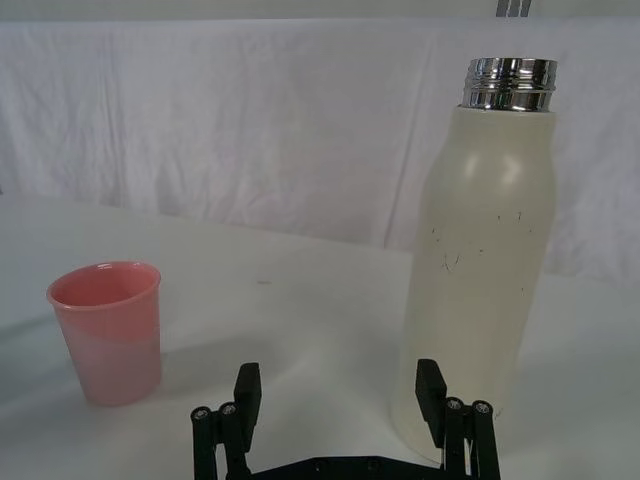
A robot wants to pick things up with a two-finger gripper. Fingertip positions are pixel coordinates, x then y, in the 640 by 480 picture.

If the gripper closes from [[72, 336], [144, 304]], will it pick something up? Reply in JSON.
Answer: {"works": false, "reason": "too_narrow"}

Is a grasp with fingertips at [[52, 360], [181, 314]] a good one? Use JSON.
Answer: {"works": true}

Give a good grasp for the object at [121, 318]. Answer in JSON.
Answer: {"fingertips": [[37, 336], [179, 303]]}

